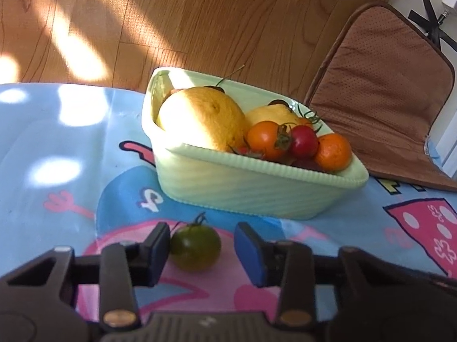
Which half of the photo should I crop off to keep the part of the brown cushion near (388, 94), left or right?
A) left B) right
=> A
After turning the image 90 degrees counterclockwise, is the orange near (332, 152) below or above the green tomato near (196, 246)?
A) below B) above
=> B
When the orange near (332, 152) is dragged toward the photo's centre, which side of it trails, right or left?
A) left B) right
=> B
